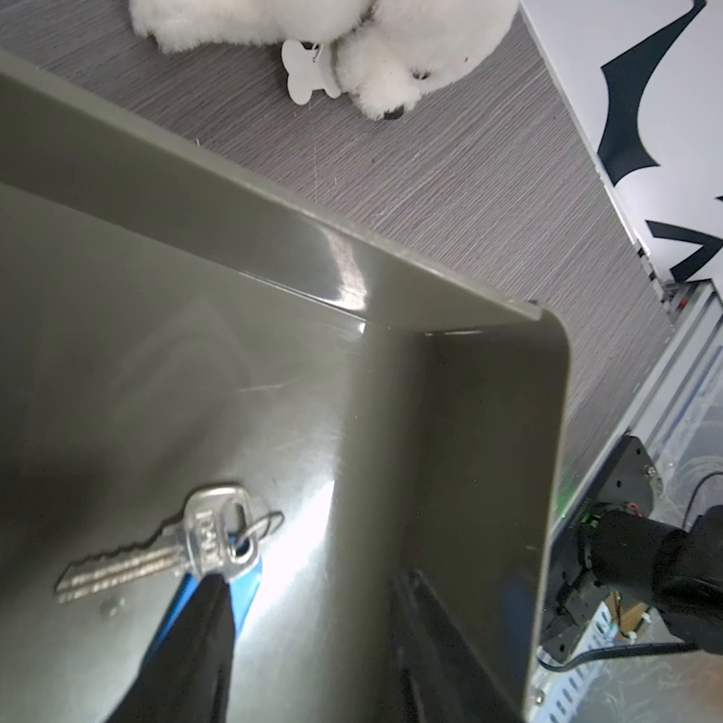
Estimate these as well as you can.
<question>which way to nudge the arm for the white plush at (411, 32), left or right</question>
<answer>I'd say right.</answer>
<question>For the gripper to line up with the white plush at (411, 32), what vertical move in the gripper frame is needed?</question>
<answer>Just 12.9 centimeters up.</answer>
<question>In this picture, how far from the camera is the white plush at (411, 32)?</question>
<answer>The white plush at (411, 32) sits about 25.3 centimeters away.</answer>
